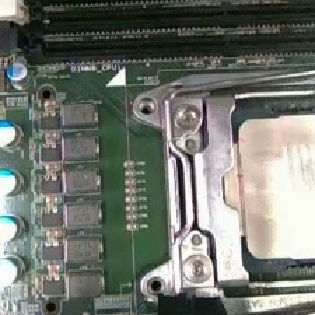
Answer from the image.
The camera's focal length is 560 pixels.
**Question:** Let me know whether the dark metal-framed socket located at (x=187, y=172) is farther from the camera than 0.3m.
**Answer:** No

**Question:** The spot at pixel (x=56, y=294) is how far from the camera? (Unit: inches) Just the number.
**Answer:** 6.8

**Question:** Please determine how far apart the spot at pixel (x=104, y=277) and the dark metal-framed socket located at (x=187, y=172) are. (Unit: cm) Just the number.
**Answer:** 4.1

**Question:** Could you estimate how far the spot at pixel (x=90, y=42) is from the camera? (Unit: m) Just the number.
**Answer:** 0.180

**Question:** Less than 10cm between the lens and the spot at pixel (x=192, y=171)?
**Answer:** No

